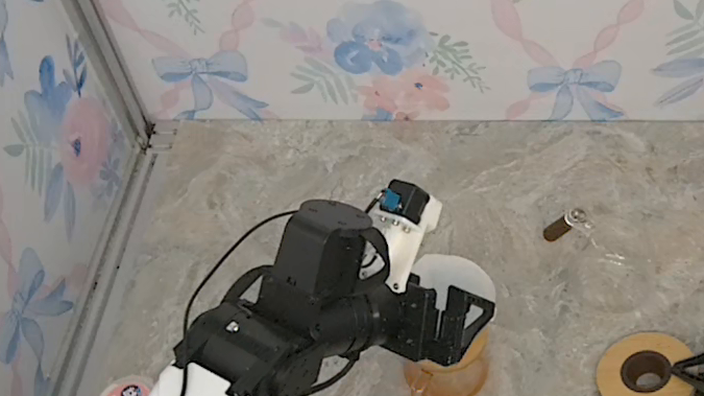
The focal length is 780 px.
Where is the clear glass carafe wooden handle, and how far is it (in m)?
(560, 224), 1.008 m
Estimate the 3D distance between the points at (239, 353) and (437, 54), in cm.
72.9
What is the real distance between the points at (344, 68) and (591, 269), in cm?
47.7
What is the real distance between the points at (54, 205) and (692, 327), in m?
0.856
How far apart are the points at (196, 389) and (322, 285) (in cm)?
11.6
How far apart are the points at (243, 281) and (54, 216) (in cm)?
58.5
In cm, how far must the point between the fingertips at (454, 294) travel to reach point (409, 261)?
10.7
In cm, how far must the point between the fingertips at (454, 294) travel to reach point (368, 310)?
14.2
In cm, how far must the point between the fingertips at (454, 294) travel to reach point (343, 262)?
20.1
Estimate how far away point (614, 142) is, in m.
1.219
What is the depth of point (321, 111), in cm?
124.1
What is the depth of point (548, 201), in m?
1.138
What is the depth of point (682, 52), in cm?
116.9
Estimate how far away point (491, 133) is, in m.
1.229
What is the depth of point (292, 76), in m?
1.195
